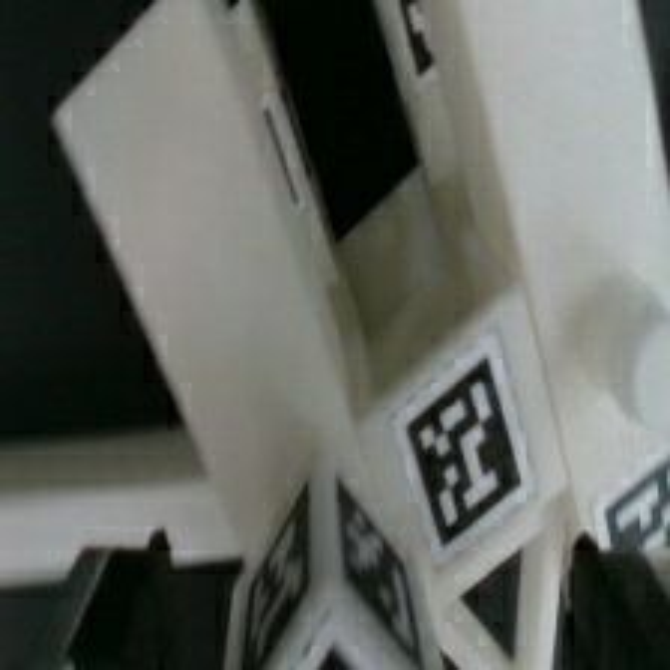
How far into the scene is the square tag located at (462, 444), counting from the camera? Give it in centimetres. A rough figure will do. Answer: About 11 cm.
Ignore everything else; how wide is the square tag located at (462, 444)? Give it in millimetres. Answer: I'd say 26 mm.
